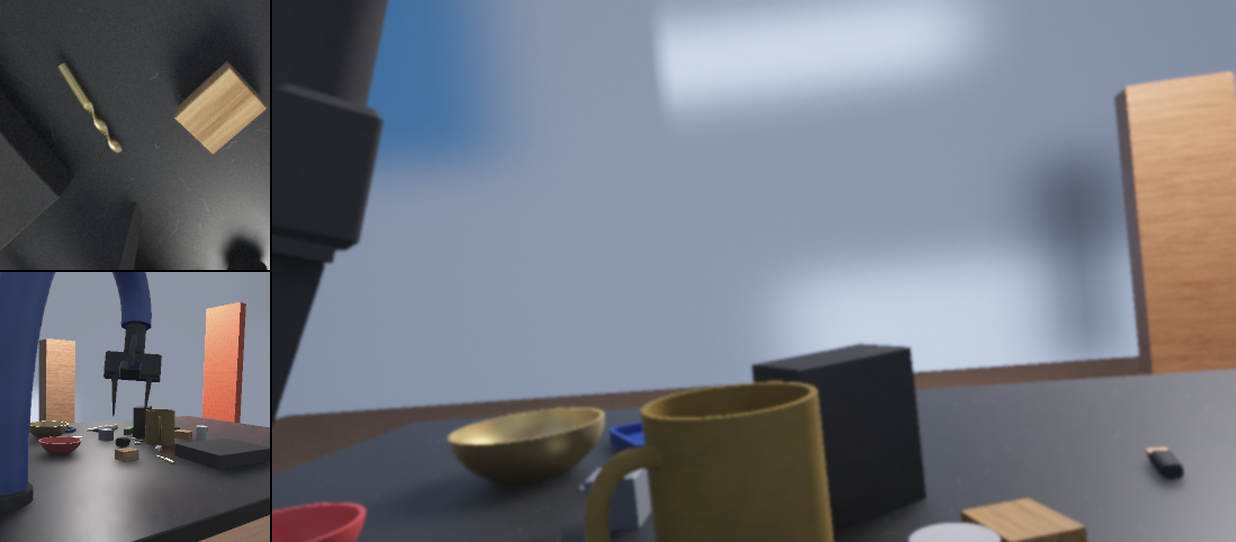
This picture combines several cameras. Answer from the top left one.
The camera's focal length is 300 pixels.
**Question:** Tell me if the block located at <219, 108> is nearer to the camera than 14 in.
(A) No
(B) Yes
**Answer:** (B)

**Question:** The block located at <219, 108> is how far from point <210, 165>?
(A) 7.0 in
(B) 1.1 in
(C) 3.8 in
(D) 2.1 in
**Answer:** (D)

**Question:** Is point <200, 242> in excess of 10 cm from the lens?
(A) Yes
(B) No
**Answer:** (A)

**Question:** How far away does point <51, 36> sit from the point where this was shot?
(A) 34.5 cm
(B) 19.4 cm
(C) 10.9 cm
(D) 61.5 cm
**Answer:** (B)

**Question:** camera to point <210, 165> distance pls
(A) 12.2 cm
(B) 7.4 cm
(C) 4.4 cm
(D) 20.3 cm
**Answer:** (D)

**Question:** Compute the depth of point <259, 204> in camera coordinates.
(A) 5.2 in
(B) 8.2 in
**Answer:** (B)

